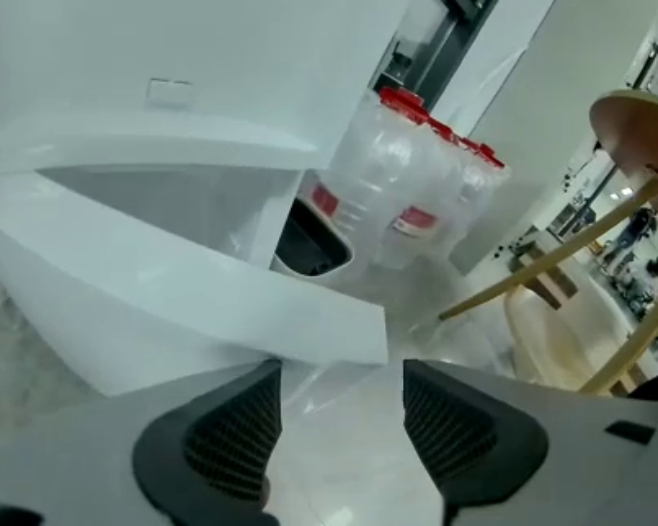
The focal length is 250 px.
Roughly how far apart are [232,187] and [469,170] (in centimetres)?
79.2

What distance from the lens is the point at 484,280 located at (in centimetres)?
111.0

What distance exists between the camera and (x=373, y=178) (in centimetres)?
48.4

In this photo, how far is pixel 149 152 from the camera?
0.129m

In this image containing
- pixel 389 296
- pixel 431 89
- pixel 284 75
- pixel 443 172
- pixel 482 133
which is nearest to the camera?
pixel 284 75

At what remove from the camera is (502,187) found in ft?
2.776

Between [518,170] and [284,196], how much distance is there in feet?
3.246

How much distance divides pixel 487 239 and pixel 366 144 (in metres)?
0.785

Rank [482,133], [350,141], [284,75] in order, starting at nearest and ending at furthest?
[284,75]
[350,141]
[482,133]

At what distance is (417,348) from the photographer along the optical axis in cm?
66.3

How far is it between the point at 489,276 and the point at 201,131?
1389 millimetres

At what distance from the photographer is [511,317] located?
43.5 cm

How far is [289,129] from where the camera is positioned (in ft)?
0.640

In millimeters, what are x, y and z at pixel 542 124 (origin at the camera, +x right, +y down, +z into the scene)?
(820, -518, 661)

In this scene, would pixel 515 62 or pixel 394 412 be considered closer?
pixel 394 412

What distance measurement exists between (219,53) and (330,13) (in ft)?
0.288

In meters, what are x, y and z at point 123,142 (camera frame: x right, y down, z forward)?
(-0.127, -0.070, 0.116)

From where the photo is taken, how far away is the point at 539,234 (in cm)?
154.1

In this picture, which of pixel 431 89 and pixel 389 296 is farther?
pixel 431 89

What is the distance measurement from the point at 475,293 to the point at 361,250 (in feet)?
2.257

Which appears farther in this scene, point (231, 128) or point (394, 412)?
point (394, 412)

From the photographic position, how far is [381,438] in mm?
470

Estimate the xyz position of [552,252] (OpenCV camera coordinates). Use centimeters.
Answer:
(54.3, -1.5, 46.8)
